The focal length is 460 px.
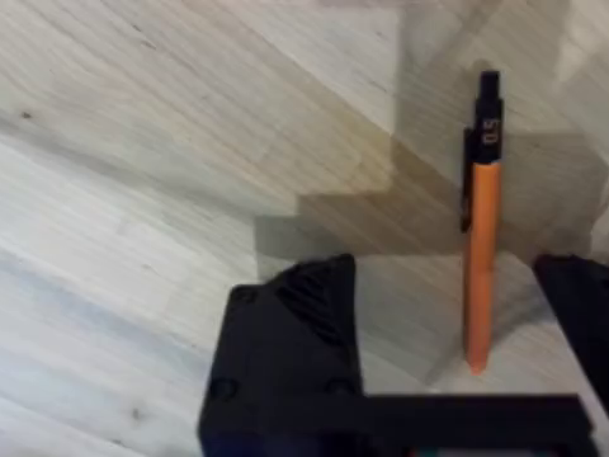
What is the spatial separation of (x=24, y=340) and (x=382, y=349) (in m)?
0.17

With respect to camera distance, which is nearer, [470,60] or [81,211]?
[470,60]

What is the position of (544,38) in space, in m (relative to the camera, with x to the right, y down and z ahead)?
(0.085, -0.067, 0.157)

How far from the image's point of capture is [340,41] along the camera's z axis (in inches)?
6.34

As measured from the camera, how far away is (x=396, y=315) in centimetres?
21.7

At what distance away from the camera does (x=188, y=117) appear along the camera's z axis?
6.96 inches

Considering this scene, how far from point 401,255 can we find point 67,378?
7.07 inches

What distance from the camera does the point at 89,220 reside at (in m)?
0.20

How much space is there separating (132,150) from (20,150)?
0.04 meters

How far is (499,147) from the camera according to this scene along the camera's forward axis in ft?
0.54

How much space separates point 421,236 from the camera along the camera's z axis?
196 millimetres

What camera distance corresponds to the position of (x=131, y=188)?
0.19 metres

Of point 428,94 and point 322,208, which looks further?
point 322,208

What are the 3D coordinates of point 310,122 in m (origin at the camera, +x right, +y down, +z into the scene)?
(0.002, -0.040, 0.175)

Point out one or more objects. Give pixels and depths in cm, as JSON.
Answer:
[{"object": "table", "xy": [128, 191], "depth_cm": 19.2}, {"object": "orange pen", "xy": [484, 229], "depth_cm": 18.1}]

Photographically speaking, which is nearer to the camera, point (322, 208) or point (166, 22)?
point (166, 22)

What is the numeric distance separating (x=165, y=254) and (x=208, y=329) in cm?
4.4

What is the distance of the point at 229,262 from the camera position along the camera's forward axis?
206 mm
